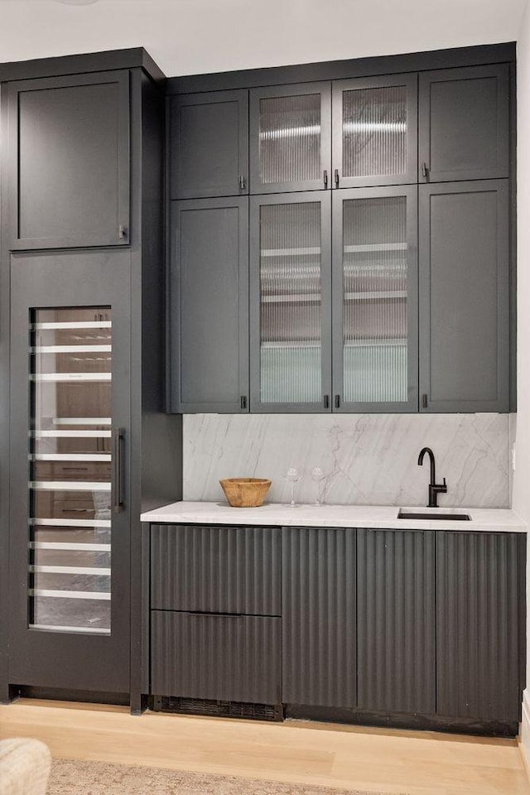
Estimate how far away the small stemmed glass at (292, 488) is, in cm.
358.8
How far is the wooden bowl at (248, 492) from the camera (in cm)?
350.3
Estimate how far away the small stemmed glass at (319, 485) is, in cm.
369.1
